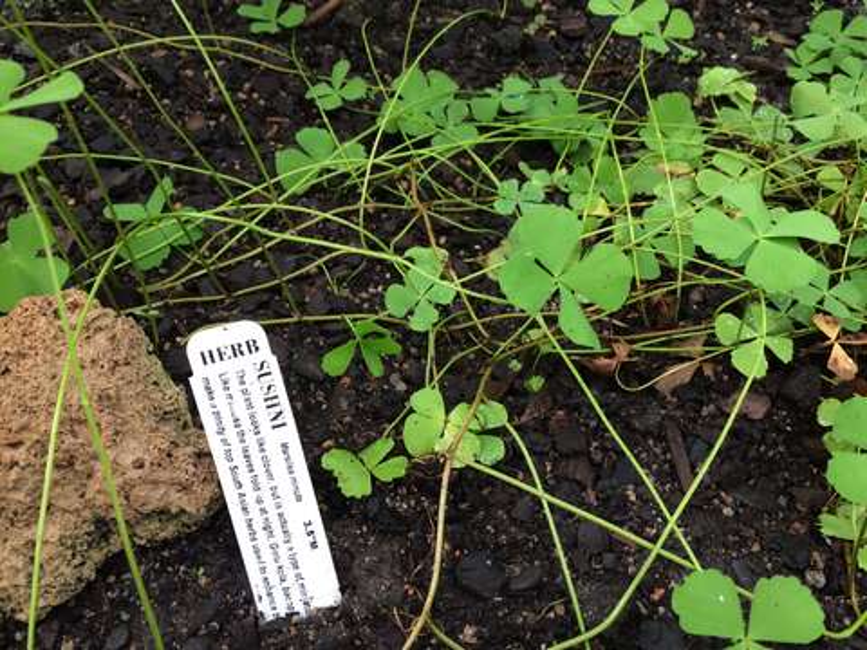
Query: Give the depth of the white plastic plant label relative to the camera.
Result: 0.413 meters, roughly.
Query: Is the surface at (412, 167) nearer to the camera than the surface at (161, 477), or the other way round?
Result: I'd say the surface at (161, 477).
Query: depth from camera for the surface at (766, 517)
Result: 0.433 meters or so.
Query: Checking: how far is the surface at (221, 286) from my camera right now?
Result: Looks like 0.471 meters.
